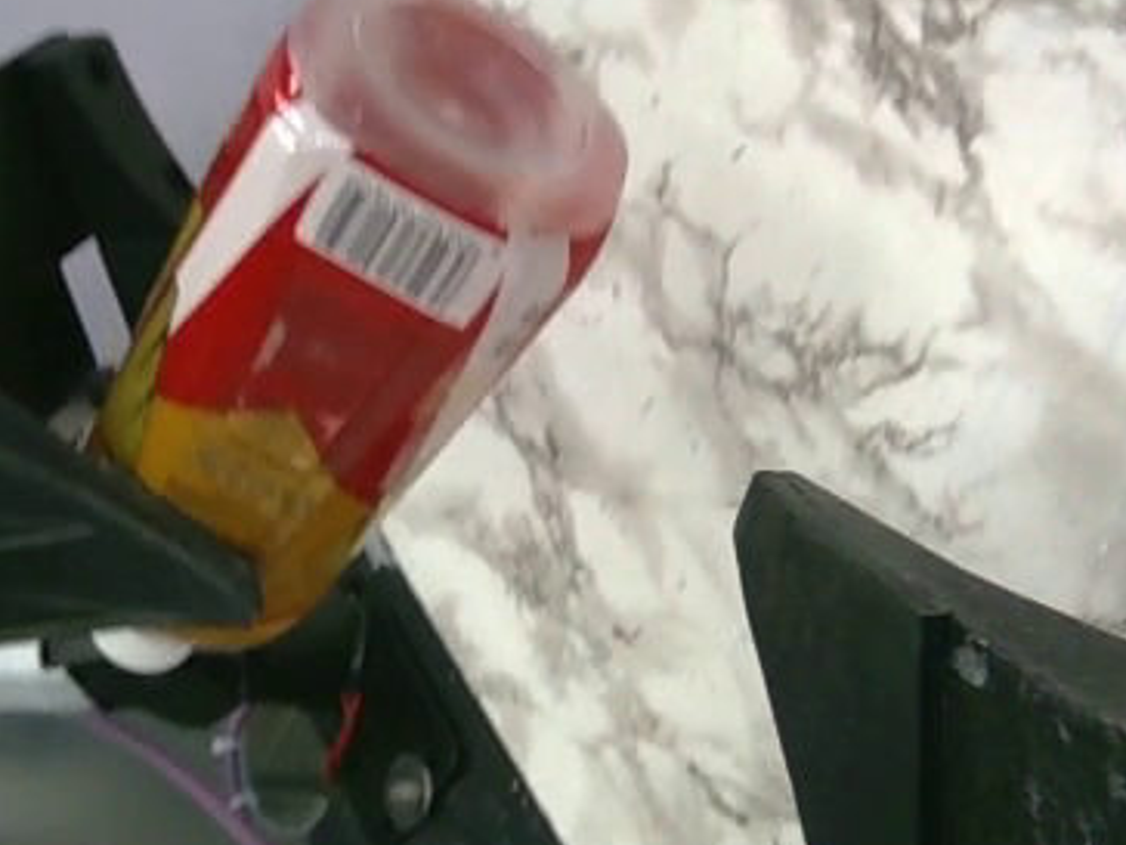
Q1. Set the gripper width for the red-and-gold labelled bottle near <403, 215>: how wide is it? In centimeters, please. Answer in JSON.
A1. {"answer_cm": 6.1}

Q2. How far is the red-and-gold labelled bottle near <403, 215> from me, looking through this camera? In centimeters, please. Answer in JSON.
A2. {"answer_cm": 21.4}

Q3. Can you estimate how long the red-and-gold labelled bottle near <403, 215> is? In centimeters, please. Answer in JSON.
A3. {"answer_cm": 11.4}

